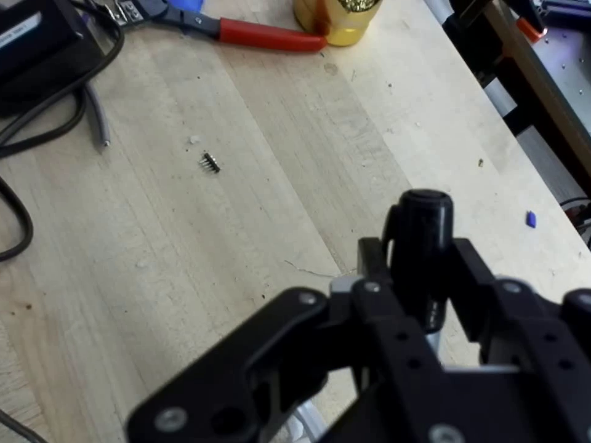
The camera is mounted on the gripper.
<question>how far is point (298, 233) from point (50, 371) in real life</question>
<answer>161 mm.</answer>
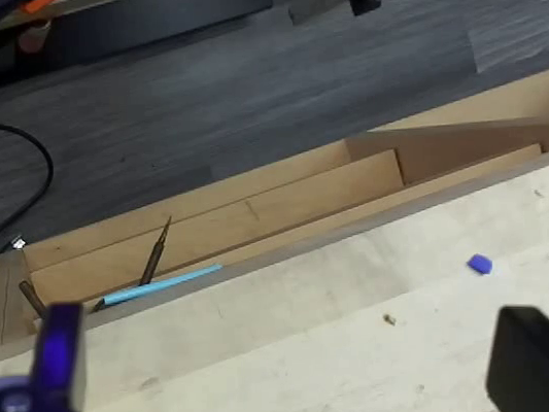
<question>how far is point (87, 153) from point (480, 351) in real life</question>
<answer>962 mm.</answer>
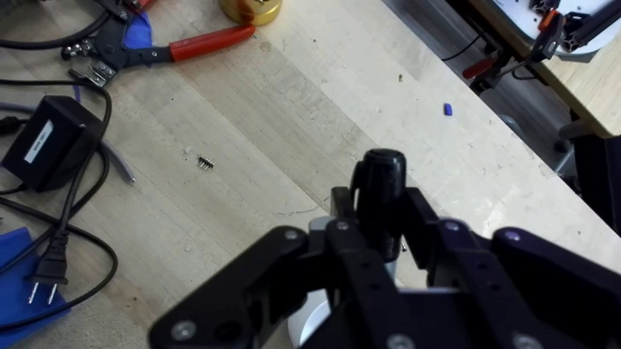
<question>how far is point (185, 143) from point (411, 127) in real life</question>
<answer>238 mm.</answer>
